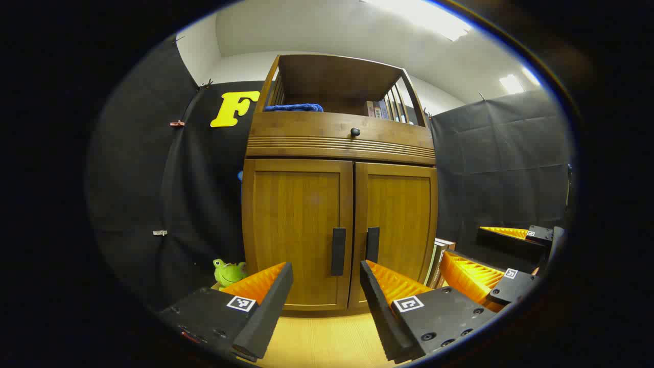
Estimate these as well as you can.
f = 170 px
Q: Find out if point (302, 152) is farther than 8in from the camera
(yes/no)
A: Yes.
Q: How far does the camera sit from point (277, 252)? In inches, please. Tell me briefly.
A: The estimated depth of point (277, 252) from the camera is 15in.
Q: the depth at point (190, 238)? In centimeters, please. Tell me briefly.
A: From where the picture was taken, point (190, 238) is about 66cm away.
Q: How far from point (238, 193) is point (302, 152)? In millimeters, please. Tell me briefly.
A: In the real scene, point (302, 152) and point (238, 193) are separated by 556mm, point to point.
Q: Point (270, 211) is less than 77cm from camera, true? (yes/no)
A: Yes.
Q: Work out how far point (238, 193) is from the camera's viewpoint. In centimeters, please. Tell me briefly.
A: From the lens, point (238, 193) is about 76cm away.
